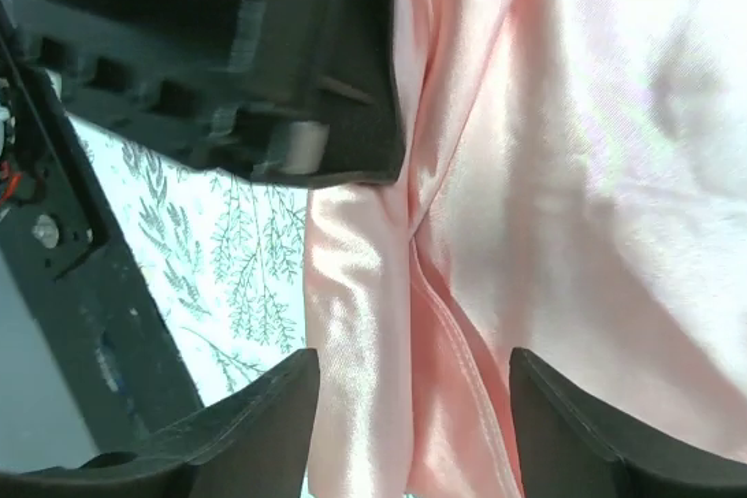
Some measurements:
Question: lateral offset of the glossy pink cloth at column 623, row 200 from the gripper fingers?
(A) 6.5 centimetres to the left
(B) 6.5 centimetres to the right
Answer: B

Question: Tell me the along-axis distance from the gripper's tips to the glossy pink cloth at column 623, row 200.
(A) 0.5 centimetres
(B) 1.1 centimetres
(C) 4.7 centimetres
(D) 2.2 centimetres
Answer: C

